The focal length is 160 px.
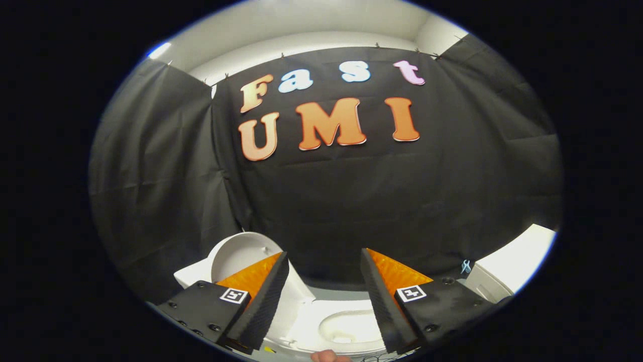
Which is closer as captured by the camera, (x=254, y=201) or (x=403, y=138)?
(x=403, y=138)

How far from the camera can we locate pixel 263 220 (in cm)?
104.6

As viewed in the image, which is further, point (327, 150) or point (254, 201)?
point (254, 201)

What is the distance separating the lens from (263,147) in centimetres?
99.9

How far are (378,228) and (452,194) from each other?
517mm

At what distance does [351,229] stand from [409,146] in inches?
24.81

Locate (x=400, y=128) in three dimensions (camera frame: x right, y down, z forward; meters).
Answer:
(0.421, -0.390, 0.815)

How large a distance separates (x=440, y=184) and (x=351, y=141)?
59.3 cm

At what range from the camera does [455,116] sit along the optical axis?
0.723 meters

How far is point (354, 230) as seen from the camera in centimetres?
90.1

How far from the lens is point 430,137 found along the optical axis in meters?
0.782

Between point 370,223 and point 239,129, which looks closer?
point 370,223

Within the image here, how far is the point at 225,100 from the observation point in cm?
105.6

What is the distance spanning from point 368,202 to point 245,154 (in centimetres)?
89.4

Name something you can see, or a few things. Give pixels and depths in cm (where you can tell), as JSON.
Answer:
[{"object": "white toilet", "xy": [306, 322]}, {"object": "small pale blue clip", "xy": [465, 266]}, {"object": "white box-like fixture", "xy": [517, 261]}, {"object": "black cloth wall", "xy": [351, 201], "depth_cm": 89.6}, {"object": "toilet lid", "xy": [240, 255]}]

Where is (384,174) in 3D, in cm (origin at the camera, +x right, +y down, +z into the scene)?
(31.4, -8.7, 85.3)

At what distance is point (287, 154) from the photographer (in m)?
0.961

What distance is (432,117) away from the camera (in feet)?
2.507
